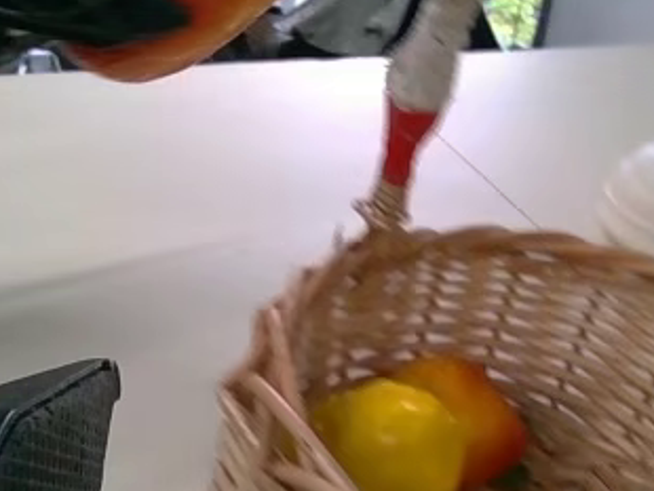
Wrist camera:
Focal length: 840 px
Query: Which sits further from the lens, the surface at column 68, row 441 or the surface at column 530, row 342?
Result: the surface at column 530, row 342
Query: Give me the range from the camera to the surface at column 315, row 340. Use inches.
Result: 10.7 in
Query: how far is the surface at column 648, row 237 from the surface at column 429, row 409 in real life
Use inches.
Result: 11.1 in
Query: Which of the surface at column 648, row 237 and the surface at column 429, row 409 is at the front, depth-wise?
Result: the surface at column 429, row 409
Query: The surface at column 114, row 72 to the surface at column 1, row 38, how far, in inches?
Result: 1.5 in
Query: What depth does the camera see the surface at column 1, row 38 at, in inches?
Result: 11.0 in
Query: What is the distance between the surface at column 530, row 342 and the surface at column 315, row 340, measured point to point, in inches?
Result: 3.7 in
